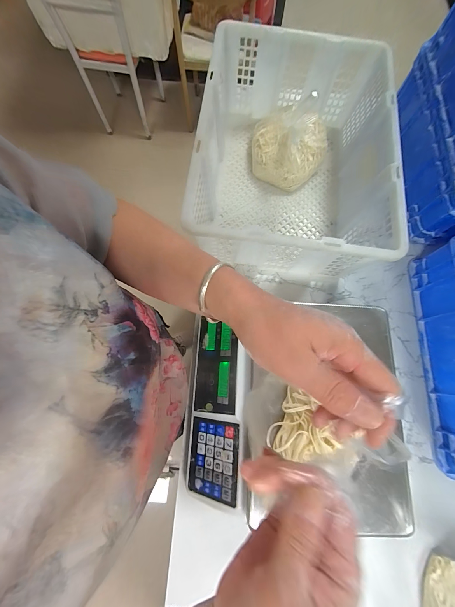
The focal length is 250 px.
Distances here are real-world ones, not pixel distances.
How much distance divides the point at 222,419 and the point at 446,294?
468mm

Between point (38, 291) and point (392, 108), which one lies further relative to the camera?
point (392, 108)

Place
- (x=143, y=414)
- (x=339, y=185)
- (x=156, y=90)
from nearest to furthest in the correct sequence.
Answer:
(x=143, y=414)
(x=339, y=185)
(x=156, y=90)

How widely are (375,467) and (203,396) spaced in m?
0.27

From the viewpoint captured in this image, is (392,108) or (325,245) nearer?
(325,245)

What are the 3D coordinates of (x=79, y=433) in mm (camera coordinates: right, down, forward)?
(-97, 85, 165)

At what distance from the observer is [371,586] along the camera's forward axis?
1.380ft

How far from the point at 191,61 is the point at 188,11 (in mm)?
289

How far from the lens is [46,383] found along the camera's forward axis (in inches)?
6.22

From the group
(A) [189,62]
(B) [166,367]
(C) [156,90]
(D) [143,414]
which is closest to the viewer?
(D) [143,414]

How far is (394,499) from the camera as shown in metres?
0.35

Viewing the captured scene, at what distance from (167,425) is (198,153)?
1.333 ft

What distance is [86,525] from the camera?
17.4cm

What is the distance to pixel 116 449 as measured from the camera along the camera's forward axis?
0.20 m

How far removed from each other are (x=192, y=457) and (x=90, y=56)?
6.315ft

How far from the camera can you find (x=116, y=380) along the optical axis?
0.642 ft

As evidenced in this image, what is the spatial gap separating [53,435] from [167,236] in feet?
0.57

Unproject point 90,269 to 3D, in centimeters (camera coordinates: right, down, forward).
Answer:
(-9.6, -2.4, 17.6)

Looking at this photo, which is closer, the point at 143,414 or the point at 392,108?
the point at 143,414

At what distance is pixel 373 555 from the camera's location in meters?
0.45

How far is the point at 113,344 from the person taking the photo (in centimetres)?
20.0

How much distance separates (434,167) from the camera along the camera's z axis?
1.662 ft

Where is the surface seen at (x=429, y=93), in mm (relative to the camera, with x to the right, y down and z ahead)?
(431, -448, 535)
